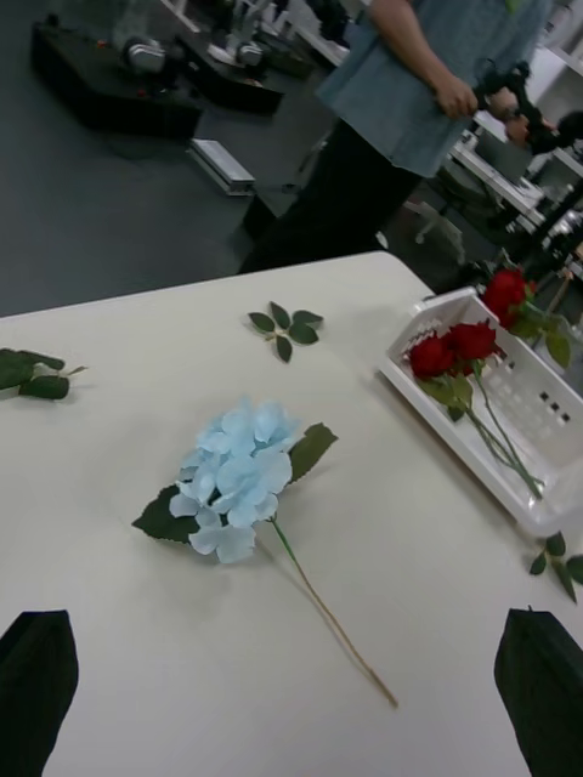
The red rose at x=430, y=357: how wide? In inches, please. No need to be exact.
3 inches
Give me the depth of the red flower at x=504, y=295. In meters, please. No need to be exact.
0.83 meters
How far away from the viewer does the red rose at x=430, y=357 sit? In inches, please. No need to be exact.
30 inches
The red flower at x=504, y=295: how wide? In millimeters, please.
63 millimeters
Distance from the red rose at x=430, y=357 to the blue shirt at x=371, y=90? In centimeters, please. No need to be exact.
79 centimeters
